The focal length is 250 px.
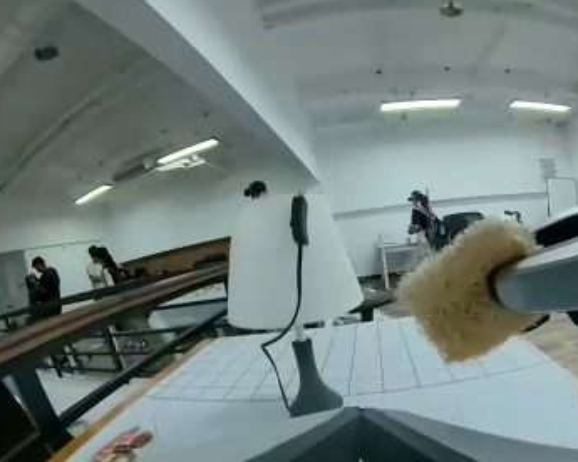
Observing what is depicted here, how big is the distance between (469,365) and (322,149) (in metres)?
5.01

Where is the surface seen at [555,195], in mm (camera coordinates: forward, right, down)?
(3482, 5292, -1078)

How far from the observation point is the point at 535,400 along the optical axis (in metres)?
0.22

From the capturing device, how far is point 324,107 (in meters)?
4.28

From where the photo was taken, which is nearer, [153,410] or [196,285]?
[153,410]

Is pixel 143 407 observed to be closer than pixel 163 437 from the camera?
No

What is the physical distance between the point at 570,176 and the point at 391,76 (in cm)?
483.9

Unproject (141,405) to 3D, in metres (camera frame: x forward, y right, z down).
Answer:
(0.494, -0.372, 0.383)

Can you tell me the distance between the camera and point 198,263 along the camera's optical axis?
400.2 cm

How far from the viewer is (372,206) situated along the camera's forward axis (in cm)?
481.3

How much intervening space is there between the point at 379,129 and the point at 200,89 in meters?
4.02

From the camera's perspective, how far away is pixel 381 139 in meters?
4.75

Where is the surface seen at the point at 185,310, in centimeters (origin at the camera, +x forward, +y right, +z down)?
(196.7, -84.7, 60.0)

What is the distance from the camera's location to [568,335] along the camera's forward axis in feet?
3.80

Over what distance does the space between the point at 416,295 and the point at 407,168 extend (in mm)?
5197

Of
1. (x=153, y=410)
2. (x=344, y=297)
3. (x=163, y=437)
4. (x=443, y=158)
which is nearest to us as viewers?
(x=344, y=297)

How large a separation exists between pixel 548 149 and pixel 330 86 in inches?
196.67

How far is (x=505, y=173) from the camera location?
413.6 centimetres

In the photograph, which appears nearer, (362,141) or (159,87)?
(159,87)

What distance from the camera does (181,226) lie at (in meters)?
5.70

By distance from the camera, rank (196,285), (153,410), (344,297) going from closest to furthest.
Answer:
(344,297) < (153,410) < (196,285)

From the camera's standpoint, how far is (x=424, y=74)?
3.49 metres

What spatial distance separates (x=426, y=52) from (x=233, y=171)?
403.8cm
